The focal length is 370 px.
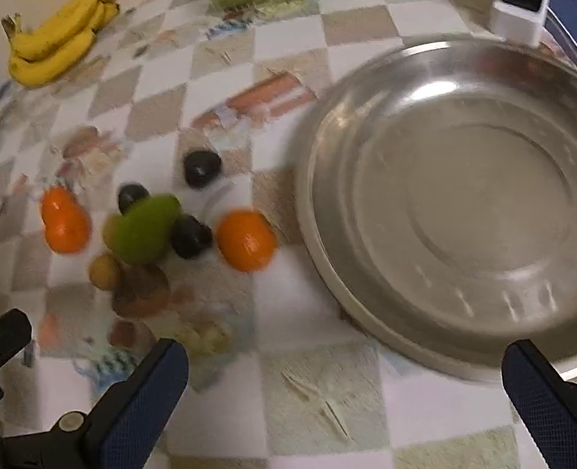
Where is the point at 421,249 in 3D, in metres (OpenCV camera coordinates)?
(0.077, 0.009, 0.206)

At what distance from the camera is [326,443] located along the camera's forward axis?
0.176m

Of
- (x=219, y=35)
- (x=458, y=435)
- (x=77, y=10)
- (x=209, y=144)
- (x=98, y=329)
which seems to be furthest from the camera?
(x=77, y=10)

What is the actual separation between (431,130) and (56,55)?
1.693 feet

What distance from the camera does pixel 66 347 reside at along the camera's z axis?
24.5 cm

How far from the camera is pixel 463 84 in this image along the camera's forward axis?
9.46 inches

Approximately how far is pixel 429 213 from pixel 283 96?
15.3 cm

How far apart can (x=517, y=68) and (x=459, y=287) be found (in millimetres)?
172

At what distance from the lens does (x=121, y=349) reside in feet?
0.759

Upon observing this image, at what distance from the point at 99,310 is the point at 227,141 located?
162 millimetres

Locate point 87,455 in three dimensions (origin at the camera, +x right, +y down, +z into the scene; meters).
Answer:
(-0.045, 0.046, 0.061)

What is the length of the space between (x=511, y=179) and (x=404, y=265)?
0.309ft

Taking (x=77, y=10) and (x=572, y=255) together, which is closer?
(x=572, y=255)

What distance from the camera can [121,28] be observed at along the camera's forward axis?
445 mm

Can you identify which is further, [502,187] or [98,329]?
[98,329]

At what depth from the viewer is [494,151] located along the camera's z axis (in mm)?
219

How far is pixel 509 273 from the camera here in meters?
0.185

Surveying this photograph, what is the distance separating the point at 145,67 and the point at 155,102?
0.074m

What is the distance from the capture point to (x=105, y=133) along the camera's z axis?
0.334 metres

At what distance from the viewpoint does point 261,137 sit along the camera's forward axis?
0.274 m

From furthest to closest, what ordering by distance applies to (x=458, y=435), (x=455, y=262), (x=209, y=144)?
(x=209, y=144), (x=455, y=262), (x=458, y=435)

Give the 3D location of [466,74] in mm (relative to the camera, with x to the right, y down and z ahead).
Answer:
(130, -121, 237)

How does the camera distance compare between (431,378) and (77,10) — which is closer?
(431,378)
